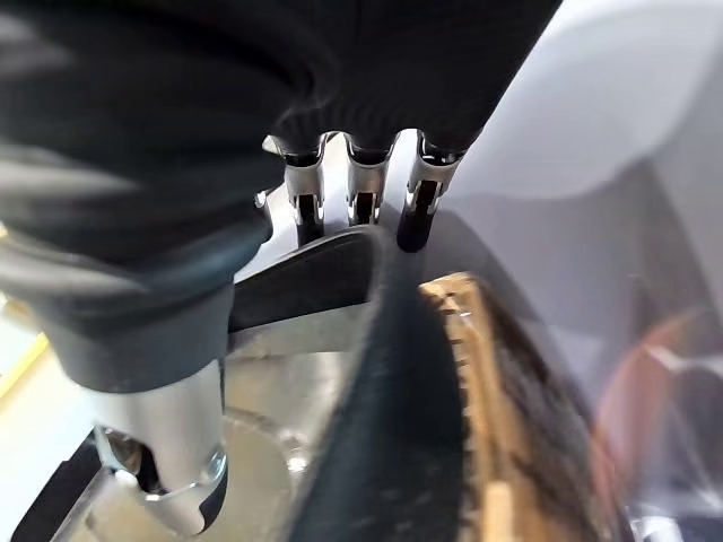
The surface at (159,93) is at a depth of 1.7 in.
The distance from the surface at (638,157) to the surface at (471,64) is 3.7 in.
The surface at (471,64) has a depth from the camera of 2.6 in.
The surface at (638,157) sits 4.7 in from the camera.
